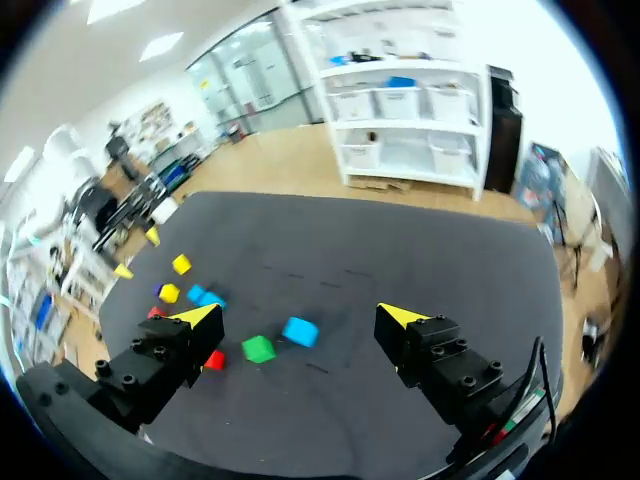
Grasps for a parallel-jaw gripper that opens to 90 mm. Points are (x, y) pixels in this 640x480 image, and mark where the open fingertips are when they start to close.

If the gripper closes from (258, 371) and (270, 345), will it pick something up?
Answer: No

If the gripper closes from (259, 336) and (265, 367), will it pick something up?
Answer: Yes

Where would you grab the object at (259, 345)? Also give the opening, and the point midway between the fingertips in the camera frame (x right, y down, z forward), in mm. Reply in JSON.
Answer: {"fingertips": [[256, 331], [259, 375]], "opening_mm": 73, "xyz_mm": [-72, 179, 272]}

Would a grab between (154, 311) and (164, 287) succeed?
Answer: No

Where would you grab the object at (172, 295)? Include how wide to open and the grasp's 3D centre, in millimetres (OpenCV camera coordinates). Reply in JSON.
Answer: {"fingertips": [[165, 308], [177, 283]], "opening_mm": 71, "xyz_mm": [-312, 147, 406]}

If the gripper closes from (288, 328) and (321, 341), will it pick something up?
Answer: Yes

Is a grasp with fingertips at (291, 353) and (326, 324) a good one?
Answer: Yes

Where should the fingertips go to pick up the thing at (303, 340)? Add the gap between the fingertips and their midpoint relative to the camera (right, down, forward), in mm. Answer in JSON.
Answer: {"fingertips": [[289, 354], [318, 314]], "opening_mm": 73, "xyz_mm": [-2, 145, 276]}

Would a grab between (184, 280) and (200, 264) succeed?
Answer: No

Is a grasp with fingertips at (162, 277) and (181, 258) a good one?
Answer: No

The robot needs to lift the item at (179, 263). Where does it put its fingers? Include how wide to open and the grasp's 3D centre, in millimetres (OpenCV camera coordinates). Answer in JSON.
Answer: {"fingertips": [[176, 273], [190, 258]], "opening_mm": 56, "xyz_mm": [-309, 86, 467]}

